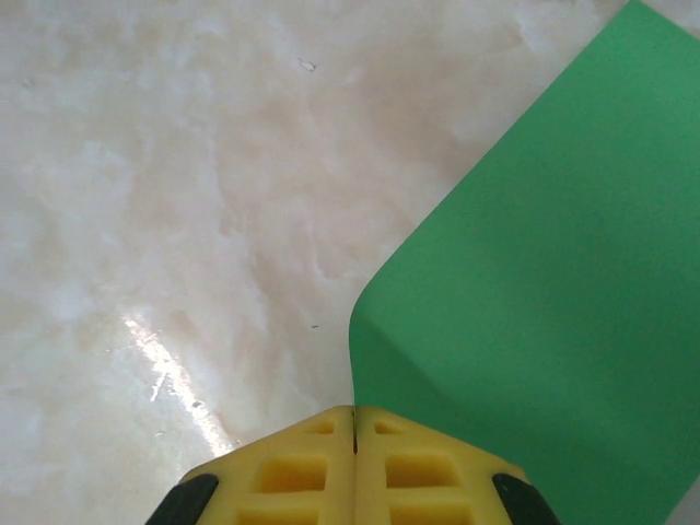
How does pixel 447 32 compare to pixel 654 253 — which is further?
pixel 447 32

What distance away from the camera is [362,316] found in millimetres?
131

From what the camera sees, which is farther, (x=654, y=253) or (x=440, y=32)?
(x=440, y=32)

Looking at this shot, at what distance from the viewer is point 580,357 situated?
120mm

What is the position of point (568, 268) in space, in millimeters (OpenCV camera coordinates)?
(64, 0, 126)

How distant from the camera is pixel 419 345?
12.5 centimetres

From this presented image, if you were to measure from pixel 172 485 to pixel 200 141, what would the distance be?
0.363 feet

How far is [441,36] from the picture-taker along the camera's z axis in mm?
154

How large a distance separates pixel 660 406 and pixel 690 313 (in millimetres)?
28

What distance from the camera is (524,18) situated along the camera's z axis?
0.503 ft

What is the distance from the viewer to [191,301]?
0.449 ft

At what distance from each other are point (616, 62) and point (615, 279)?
76 mm

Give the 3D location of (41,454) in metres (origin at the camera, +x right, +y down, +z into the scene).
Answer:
(-0.093, 0.057, 0.129)

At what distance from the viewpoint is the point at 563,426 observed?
11.6 cm

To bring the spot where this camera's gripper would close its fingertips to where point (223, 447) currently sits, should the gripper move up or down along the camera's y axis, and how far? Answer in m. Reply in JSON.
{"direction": "down", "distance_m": 0.018}

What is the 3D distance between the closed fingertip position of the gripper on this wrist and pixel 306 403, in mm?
36

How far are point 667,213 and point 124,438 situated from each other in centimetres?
17.6

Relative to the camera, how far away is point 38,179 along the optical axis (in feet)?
0.497

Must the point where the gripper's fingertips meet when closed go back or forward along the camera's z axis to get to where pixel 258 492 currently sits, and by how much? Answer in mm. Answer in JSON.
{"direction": "back", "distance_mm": 30}

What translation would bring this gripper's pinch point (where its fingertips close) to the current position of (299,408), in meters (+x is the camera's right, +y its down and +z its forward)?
(-0.016, 0.006, 0.033)

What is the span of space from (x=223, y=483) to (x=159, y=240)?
0.101 meters

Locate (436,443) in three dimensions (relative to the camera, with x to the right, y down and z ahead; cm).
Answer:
(1.5, 3.0, 7.3)

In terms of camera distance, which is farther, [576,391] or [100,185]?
[100,185]

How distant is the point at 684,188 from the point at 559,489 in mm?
96

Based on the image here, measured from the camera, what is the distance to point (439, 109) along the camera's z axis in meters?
0.147
